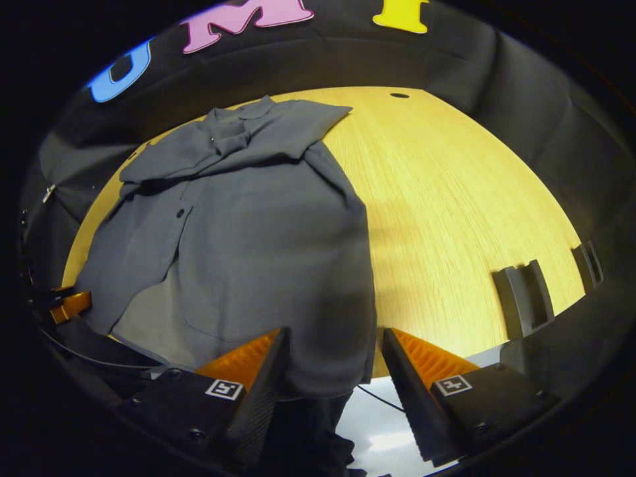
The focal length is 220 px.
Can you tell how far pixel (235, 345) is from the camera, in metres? 0.140 metres
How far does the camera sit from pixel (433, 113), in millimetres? 347 millimetres
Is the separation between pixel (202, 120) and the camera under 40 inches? Yes
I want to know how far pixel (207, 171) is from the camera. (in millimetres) 270 millimetres
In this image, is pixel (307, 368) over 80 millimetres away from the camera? Yes
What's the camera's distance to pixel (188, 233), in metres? 0.214 metres
